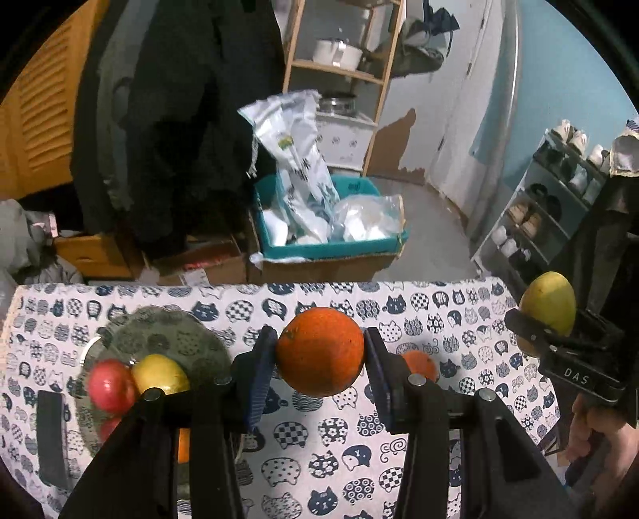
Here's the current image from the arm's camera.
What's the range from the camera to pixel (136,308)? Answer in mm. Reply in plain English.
Its depth is about 291 mm.
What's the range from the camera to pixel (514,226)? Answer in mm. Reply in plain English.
Its depth is about 923 mm.
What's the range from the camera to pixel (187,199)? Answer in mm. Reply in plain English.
Its depth is about 529 mm.
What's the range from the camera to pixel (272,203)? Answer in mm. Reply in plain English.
Its depth is about 618 mm.
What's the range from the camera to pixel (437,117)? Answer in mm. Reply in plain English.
Its depth is about 1360 mm.
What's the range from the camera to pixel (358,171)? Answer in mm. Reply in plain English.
Its depth is about 739 mm.
